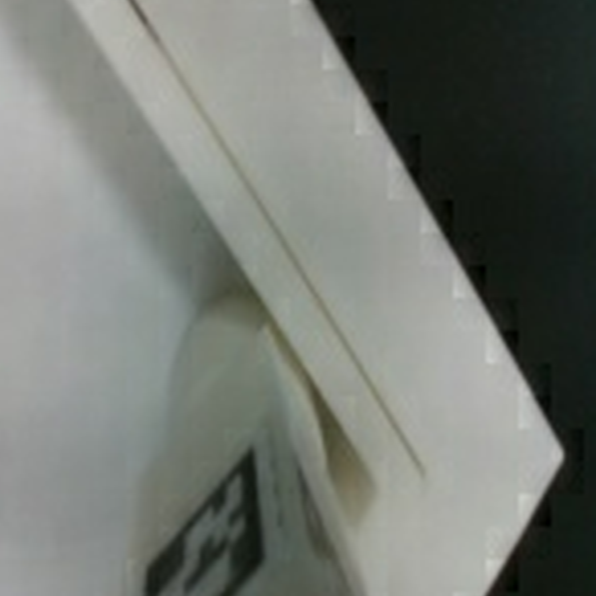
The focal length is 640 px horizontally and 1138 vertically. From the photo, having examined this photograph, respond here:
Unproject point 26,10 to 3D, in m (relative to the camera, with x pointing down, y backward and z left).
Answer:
(-0.033, -0.132, 0.056)

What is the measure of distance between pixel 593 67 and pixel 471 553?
6.9cm

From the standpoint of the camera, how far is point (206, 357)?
0.13 meters

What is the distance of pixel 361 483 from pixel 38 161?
78mm

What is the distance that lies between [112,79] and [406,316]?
0.220 feet

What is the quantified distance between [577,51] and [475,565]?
0.229 ft

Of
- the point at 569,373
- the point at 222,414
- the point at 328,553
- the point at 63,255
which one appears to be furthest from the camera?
the point at 569,373

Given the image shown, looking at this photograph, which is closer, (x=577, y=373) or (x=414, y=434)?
(x=414, y=434)

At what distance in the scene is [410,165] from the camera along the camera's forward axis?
149mm

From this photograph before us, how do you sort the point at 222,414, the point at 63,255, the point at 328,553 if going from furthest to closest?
the point at 63,255 → the point at 222,414 → the point at 328,553

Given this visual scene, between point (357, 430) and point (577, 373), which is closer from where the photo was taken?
point (357, 430)

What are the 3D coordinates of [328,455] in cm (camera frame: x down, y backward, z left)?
(1.8, -13.3, -0.6)

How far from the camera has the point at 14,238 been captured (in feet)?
0.45

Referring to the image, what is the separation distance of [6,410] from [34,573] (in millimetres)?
24

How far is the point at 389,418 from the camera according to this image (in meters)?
0.13

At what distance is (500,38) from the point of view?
14.8 cm

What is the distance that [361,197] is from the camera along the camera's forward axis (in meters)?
0.12

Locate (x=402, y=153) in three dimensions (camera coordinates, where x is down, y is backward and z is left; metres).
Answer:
(-0.018, -0.148, -0.023)

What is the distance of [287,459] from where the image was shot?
0.298 ft

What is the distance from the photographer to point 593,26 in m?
0.15

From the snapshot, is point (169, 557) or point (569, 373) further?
point (569, 373)

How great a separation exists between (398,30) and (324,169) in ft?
0.12

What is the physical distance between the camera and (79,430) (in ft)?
0.48
